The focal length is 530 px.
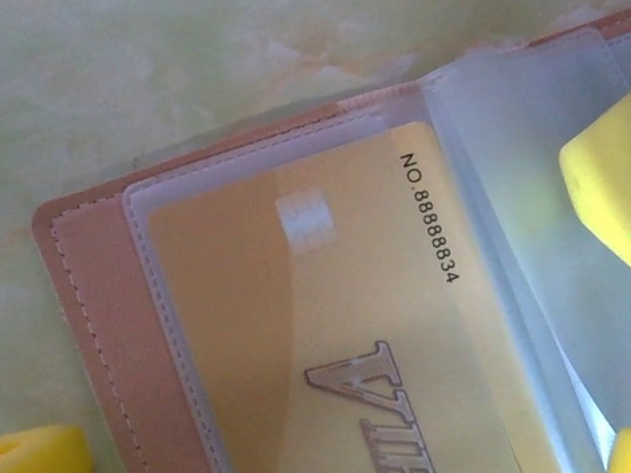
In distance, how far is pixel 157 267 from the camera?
0.100 metres

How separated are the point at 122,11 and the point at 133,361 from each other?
0.069m

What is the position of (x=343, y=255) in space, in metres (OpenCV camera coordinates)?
(0.006, 0.004, 0.101)

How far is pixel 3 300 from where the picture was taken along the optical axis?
0.099 meters

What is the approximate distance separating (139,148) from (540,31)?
8.8 cm

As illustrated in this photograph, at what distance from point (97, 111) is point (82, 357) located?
47mm

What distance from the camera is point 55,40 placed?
0.351ft

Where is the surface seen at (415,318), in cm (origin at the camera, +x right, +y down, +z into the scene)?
(1.9, 1.6, 10.0)

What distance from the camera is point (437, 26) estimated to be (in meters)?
0.112

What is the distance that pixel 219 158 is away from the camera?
0.104m

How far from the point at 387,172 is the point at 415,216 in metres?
0.010

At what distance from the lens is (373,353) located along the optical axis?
3.89 inches

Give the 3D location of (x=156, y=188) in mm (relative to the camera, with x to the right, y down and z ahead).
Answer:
(-30, -9, 103)

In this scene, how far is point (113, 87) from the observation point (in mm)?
106

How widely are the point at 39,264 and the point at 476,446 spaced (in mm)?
89

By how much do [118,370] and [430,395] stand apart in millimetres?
59

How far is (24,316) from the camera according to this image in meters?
0.099

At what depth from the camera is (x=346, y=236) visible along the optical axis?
102mm
